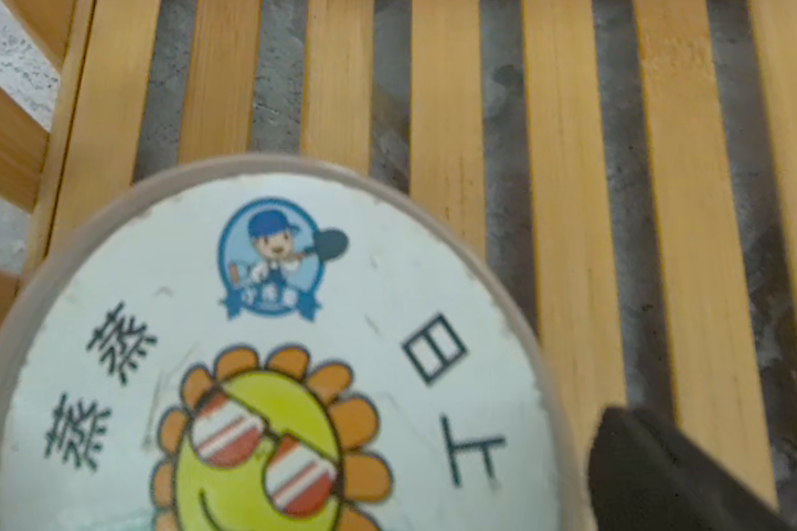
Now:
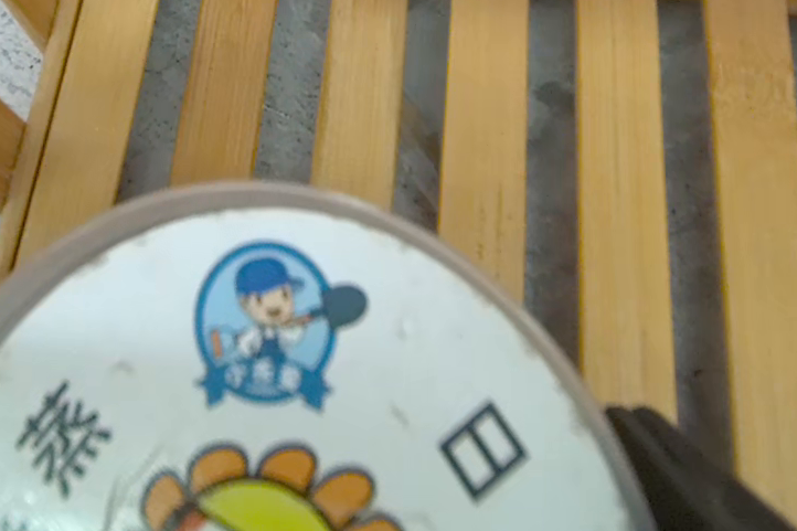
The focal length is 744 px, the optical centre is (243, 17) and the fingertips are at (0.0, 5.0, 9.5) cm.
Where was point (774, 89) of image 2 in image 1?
[695, 57]
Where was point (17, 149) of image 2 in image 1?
[43, 156]
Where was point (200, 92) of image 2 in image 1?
[198, 96]
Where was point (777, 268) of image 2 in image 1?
[703, 211]
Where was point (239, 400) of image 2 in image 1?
[252, 313]
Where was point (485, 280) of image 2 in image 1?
[439, 226]
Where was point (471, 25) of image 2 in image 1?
[430, 21]
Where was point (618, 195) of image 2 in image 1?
[564, 159]
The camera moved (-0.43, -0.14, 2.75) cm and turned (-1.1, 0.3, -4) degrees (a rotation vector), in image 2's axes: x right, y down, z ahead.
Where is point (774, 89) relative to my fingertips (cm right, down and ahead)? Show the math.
Match in image 1: (695, 57)
Lens distortion: small
With the camera's turn undone = (695, 57) rotated by (1.1, -0.3, 4) degrees = (686, 74)
Disparity in x = 686 - 774 = -88 px
Pixels from centre = 686 - 243 = 443 px
Depth = (focal length * move right - pixels from centre * move ahead) / disparity = (744 * (-0.43) - 443 * 2.75) / (-88) = (-319.92 - 1218.25) / (-88) = -1538.17 / (-88) = 17.5 cm
Right of the camera = (x - centre x) * depth / focal length = (774 - 243) * 17.5 / 744 = 12.5 cm
Down from the camera = (y - centre y) * depth / focal length = (89 - 17) * 17.5 / 744 = 1.7 cm
From the fingertips = (right, down, depth) - fingertips = (12.5, 1.7, 17.5) - (0.0, 5.0, 9.5) = (12.5, -3.3, 8.0) cm
Between the fingers? no
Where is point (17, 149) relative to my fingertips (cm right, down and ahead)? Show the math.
Match in image 1: (43, 156)
Lens distortion: small
With the camera's turn undone = (43, 156) rotated by (1.1, -0.3, 4) degrees = (31, 127)
Disparity in y = 127 - 149 = -22 px
Pixels from centre = 127 - 17 = 110 px
Depth = (focal length * move down - pixels from centre * move ahead) / disparity = (744 * (-0.14) - 110 * 2.75) / (-22) = (-104.16 - 302.5) / (-22) = -406.66 / (-22) = 18.5 cm
Right of the camera: about -5.6 cm
Down from the camera: about 3.1 cm
From the fingertips = (right, down, depth) - fingertips = (-5.6, 3.1, 18.5) - (0.0, 5.0, 9.5) = (-5.6, -1.9, 9.0) cm
Between the fingers? no
